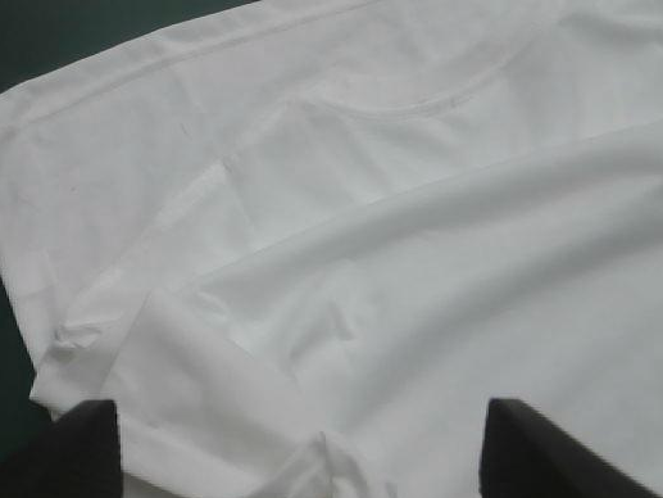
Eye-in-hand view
Could you work out how far sideways the hand has to go to line up with the T-shirt at pixel (x=471, y=257)? No need to be exact.
right by 90 millimeters
If I'm looking through this camera, how far away is the T-shirt at pixel (x=471, y=257)? No need to be exact.
approx. 334 millimeters
